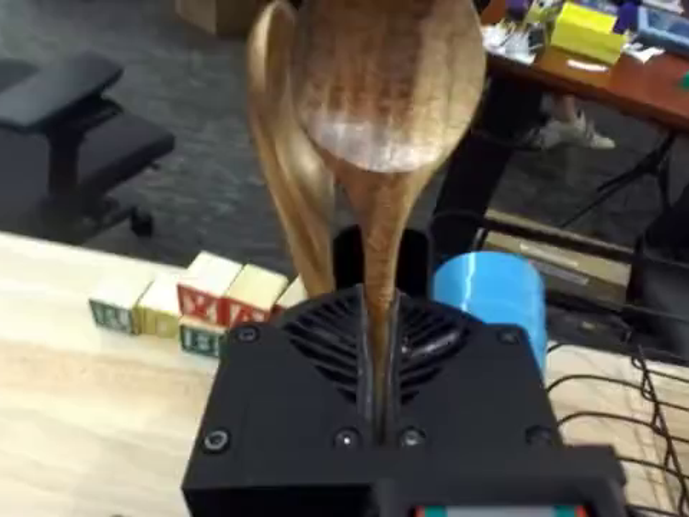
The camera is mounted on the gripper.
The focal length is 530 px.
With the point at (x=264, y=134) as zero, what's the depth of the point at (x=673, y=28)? 126.4cm
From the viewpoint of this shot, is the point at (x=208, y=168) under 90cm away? Nope
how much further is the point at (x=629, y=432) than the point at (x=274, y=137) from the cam 15.1cm
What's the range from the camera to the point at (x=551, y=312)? 165.3cm
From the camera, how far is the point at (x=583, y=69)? 119.4cm
